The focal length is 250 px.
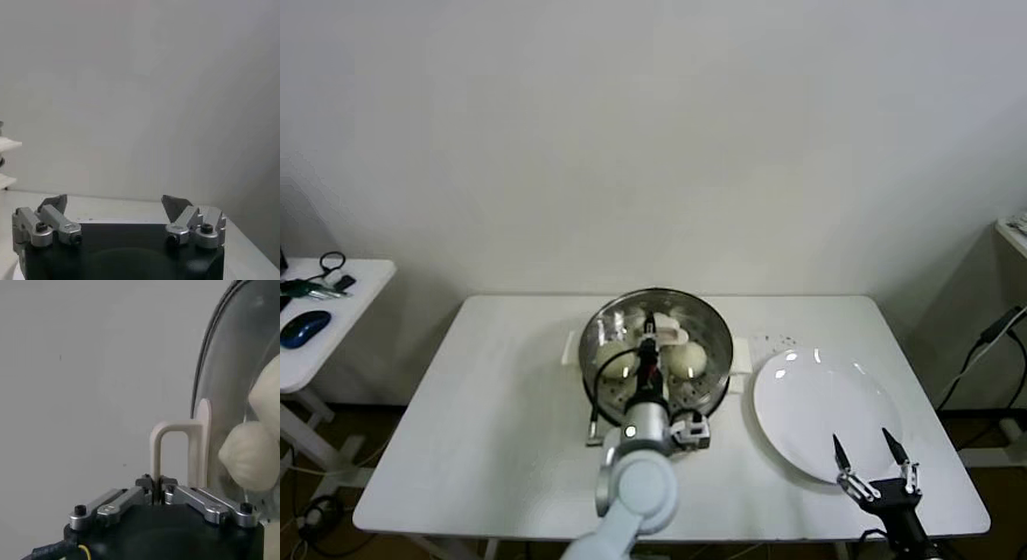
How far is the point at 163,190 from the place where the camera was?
0.71 metres

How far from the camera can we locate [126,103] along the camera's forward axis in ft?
2.22

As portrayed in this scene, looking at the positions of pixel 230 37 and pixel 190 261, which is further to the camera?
pixel 230 37

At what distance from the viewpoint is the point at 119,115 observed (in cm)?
67.9

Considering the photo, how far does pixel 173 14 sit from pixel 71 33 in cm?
26.8

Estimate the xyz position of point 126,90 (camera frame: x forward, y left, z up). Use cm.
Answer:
(67.4, 4.0, 13.0)

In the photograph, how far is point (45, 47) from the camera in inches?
25.73

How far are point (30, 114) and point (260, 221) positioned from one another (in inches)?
27.39

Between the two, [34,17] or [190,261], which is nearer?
[190,261]

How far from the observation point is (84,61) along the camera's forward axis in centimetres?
66.2

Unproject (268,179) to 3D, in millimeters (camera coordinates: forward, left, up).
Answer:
(722, -336, -107)

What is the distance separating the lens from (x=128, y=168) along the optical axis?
69.5cm

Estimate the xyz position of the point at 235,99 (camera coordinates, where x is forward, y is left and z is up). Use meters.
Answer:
(0.694, -0.243, 0.105)

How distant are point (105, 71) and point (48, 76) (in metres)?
0.16

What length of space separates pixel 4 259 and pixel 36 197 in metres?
0.28

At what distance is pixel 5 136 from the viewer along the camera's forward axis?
0.67 m

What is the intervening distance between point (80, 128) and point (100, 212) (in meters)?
0.23

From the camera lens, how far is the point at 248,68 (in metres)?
0.69

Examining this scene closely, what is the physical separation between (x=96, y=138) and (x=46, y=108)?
0.16 metres

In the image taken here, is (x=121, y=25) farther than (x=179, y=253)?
Yes

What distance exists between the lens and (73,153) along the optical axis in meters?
0.68
